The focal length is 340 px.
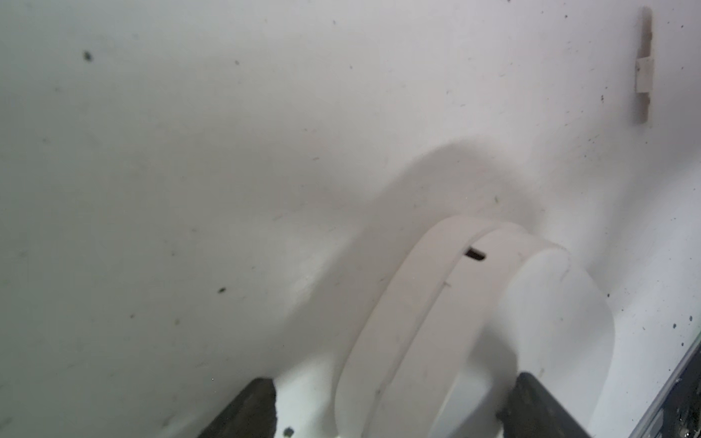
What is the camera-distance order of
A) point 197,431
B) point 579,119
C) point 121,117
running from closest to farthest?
point 121,117, point 197,431, point 579,119

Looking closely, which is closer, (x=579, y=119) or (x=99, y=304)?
(x=99, y=304)

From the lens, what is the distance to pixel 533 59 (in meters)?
0.108

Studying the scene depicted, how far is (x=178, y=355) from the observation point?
0.267 ft

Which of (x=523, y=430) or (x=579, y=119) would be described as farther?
(x=579, y=119)

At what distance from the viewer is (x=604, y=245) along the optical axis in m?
0.162

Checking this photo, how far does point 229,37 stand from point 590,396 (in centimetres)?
16.3

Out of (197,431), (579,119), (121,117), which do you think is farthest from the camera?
(579,119)

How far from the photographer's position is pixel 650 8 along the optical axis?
135mm

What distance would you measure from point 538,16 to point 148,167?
0.400 ft

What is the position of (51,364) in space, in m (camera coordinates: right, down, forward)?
(-0.056, 0.026, 0.073)

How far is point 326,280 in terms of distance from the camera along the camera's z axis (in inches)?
3.67

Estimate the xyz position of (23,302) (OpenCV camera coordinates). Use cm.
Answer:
(-5.8, 1.4, 6.9)

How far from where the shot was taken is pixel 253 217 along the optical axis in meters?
0.082

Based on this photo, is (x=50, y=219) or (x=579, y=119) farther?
(x=579, y=119)

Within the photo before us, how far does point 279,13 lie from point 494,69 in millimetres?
68

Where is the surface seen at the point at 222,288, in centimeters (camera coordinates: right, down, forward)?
(-2.9, 1.5, 8.3)

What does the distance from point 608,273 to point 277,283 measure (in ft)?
0.589

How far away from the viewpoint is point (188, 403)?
85 mm

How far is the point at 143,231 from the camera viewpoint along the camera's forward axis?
0.074 meters

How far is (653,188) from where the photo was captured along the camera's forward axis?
175 millimetres

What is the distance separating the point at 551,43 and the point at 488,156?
0.153 ft

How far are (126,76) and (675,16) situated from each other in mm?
231
